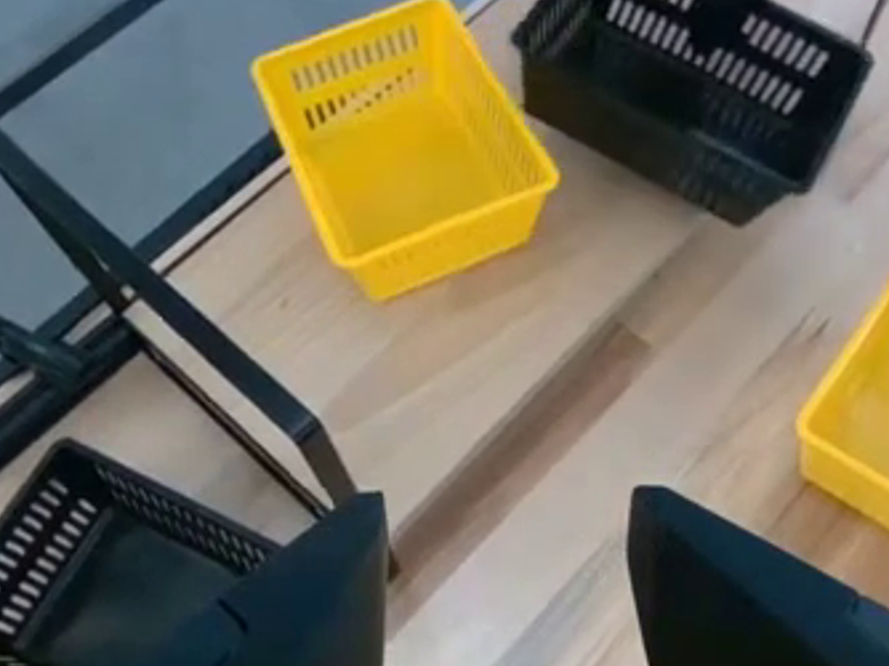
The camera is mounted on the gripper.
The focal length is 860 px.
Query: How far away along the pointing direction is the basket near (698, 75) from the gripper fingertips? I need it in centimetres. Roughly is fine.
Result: Close to 41 cm.
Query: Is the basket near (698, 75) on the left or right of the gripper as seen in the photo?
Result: Right, judging by the image.
